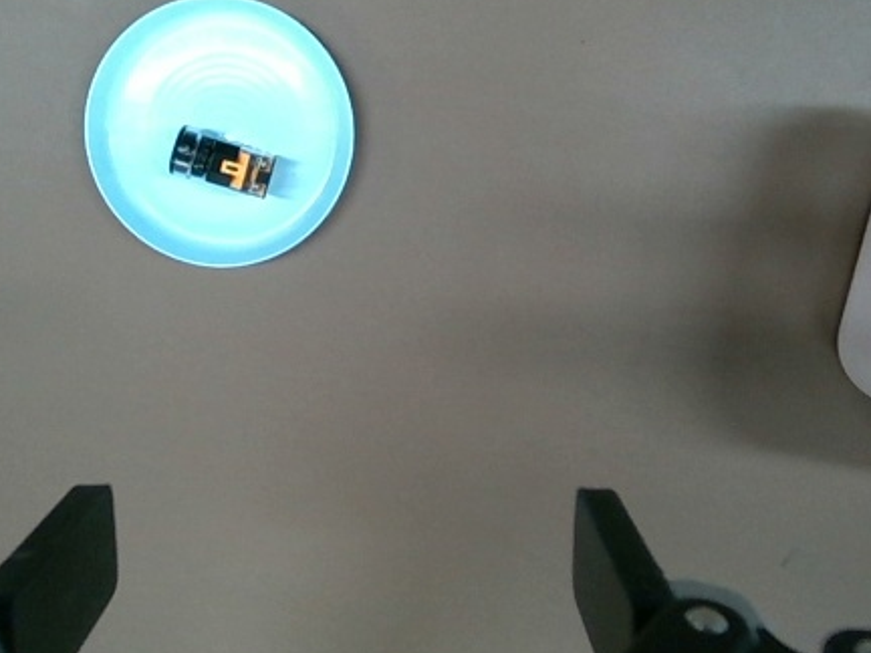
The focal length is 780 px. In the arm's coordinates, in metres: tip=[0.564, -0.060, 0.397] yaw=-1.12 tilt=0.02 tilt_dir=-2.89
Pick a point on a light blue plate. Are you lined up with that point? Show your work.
Light blue plate: at (232, 67)
Spot straight below the gripper: (382, 264)
Gap right in the picture ≈ -0.099 m
Gap up in the picture ≈ 0.141 m
Picture right, in the arm's axes = (cos(yaw), sin(yaw)) = (cos(-1.12), sin(-1.12)) = (0.436, -0.900)
Picture up, in the arm's axes = (-sin(yaw), cos(yaw)) = (0.900, 0.436)
Move = gap right * picture right + gap up * picture up = -0.099 * (0.436, -0.900) + 0.141 * (0.900, 0.436) = (0.084, 0.151) m
Goal = tip + move = (0.564, -0.060) + (0.084, 0.151) = (0.648, 0.091) m
Length of the move = sqrt(0.084^2 + 0.151^2) = 0.173 m
Lined up (within 0.02 m)? 0.173 >= 0.02, so no
